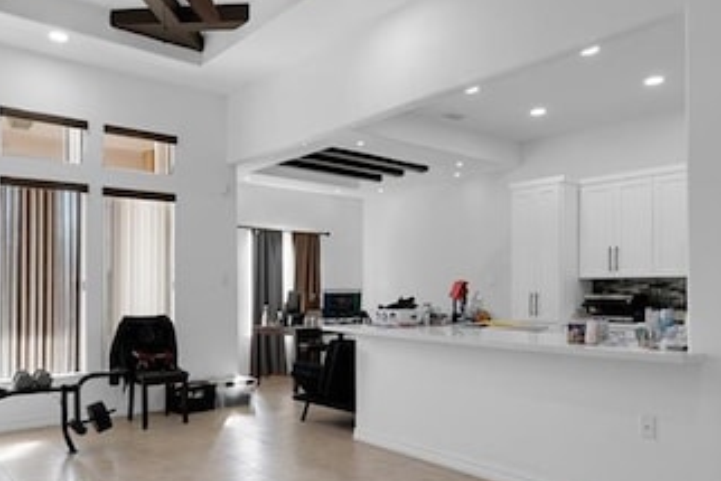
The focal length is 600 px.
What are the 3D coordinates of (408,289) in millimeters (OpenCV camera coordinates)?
(686, 767, 9021)

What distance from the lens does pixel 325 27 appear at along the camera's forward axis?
15.9 feet

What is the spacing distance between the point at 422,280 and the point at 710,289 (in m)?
5.90

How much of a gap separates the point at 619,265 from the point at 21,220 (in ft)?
19.6

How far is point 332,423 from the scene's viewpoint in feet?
17.5

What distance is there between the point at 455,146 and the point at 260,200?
3.34 metres

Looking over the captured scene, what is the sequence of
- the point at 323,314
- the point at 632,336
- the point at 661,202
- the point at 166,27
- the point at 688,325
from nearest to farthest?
the point at 688,325
the point at 632,336
the point at 166,27
the point at 661,202
the point at 323,314

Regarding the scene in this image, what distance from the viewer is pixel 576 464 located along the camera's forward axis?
3.40 m

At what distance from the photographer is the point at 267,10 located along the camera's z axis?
4832mm

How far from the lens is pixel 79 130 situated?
550cm

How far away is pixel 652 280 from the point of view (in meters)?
6.86

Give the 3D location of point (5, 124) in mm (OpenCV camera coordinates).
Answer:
(-3128, -1012, 5074)

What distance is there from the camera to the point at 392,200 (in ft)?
30.8

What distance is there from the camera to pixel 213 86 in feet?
20.4

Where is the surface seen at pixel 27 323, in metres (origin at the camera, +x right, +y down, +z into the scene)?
(-2.99, 0.75, 5.10)

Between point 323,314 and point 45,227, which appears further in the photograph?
point 323,314

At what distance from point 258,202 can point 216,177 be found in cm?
245

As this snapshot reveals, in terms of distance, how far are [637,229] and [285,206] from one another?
4.87m

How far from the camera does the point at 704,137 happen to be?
3.03 meters

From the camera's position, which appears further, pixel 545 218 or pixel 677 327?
pixel 545 218

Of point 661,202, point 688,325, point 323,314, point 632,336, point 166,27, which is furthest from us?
point 323,314

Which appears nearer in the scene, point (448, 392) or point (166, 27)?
point (448, 392)

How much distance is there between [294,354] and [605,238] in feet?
14.8
